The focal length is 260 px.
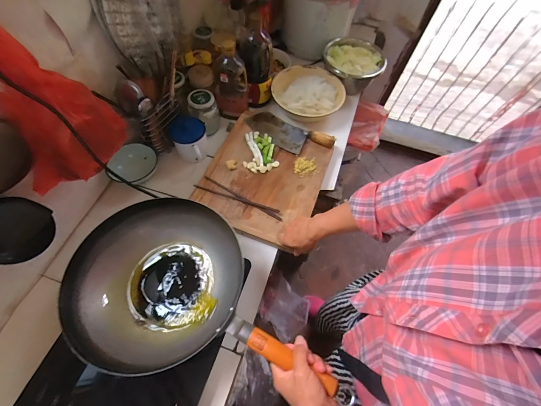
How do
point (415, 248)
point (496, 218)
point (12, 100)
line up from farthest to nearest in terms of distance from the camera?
1. point (12, 100)
2. point (415, 248)
3. point (496, 218)

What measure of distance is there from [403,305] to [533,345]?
4.88 inches

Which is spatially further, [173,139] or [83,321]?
[173,139]

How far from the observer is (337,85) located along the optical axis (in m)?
0.923

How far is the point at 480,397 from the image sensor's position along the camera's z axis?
0.660ft

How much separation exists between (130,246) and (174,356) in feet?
0.767

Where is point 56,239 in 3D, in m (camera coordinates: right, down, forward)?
(-0.517, 0.089, 0.639)

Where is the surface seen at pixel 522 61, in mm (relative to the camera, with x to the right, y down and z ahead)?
(1405, -788, 1468)

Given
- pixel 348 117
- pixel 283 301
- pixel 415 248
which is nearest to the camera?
pixel 415 248

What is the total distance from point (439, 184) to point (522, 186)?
89mm

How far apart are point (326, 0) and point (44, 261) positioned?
1.107 metres

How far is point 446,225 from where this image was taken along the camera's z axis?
282mm

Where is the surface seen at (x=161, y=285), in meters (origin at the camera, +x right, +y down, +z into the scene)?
(-0.232, 0.174, 0.558)

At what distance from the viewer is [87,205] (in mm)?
680

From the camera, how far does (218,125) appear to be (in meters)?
0.869

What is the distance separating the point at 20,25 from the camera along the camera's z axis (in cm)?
46.4

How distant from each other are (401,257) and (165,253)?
0.482 meters

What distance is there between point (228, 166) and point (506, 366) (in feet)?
2.172

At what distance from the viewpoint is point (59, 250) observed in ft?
2.101

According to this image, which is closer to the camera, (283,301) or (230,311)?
(230,311)

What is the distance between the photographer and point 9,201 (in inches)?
18.56

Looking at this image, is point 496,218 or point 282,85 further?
point 282,85

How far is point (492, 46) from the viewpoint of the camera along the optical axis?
2052 mm
